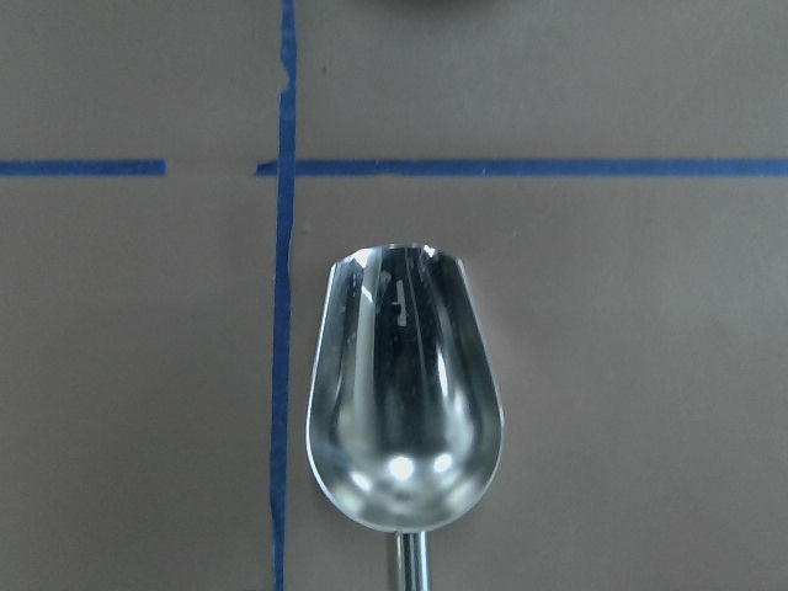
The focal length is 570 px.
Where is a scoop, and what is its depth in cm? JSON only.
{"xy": [406, 415], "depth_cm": 30.0}
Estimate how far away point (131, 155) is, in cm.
33.5
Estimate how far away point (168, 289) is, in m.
0.333
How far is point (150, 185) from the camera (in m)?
0.334
